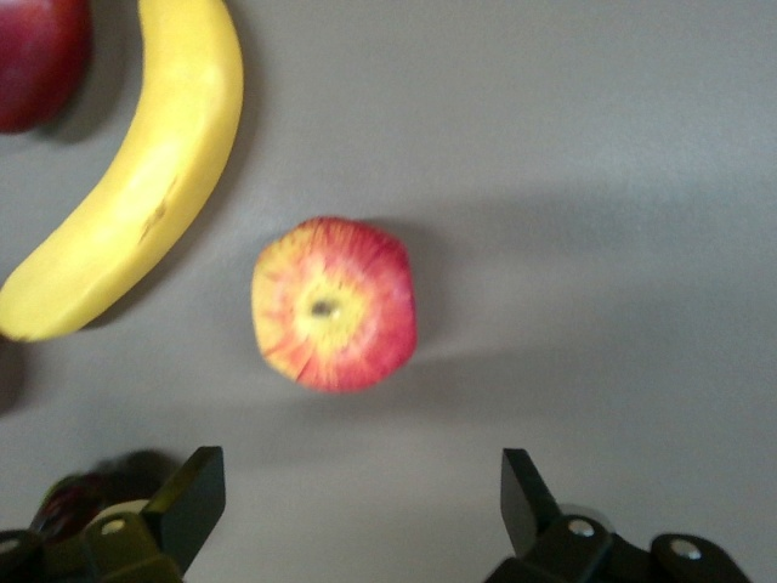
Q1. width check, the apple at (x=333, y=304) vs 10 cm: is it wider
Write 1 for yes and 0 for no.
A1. 0

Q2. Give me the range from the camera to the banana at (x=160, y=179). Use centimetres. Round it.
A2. I'd estimate 19 cm.

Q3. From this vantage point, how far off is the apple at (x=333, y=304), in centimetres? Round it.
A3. Around 17 cm.

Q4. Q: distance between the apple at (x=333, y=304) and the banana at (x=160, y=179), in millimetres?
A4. They're about 91 mm apart.

